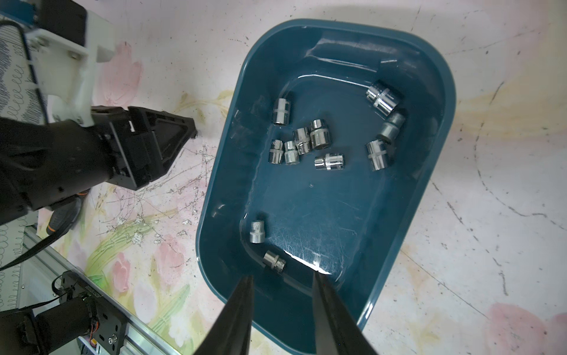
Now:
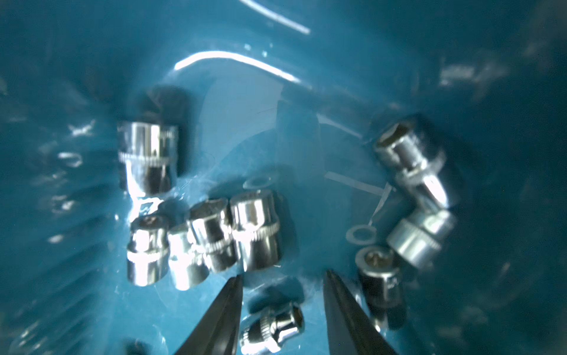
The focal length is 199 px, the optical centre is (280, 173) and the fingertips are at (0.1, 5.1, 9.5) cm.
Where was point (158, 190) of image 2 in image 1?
[285, 124]
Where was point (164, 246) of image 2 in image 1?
[284, 147]
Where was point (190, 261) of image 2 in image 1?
[295, 149]
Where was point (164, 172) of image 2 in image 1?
[287, 116]
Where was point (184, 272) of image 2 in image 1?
[293, 153]
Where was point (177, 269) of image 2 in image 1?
[290, 153]
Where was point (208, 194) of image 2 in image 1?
[301, 126]
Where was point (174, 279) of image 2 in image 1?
[288, 158]
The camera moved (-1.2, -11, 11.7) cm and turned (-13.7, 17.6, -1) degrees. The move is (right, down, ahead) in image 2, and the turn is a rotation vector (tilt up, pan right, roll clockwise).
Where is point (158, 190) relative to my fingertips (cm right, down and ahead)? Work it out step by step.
In image 1: (285, 124)
Lens distortion: small, but non-square pixels can throw off triangulation
Depth by eye ≈ 7.7 cm
Right of the camera = (x - centre x) · depth / focal length = (158 - 280) · 7.7 / 199 = -4.7 cm
Down from the camera = (y - centre y) · depth / focal length = (190 - 173) · 7.7 / 199 = 0.7 cm
Offset = (right, down, depth) - fingertips = (-4.7, 0.7, 7.7) - (0.1, 5.1, 9.5) = (-4.8, -4.4, -1.8) cm
Between the fingers? no
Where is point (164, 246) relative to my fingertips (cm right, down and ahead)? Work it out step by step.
In image 1: (284, 147)
Lens distortion: small
Without the rotation = (284, 147) rotated by (13.7, -17.6, 1) degrees = (220, 93)
Parallax in y = 93 - 246 = -153 px
Pixels from centre = 93 - 173 = -80 px
Depth = (focal length · move down - pixels from centre · move ahead) / parallax = (199 · (-11) - (-80) · 11.7) / (-153) = (-2189 - (-936)) / (-153) = -1253 / (-153) = 8.2 cm
Right of the camera ≈ -4.8 cm
Down from the camera ≈ 2.8 cm
Offset = (right, down, depth) - fingertips = (-4.8, 2.8, 8.2) - (0.1, 5.1, 9.5) = (-4.9, -2.3, -1.3) cm
Between the fingers? no
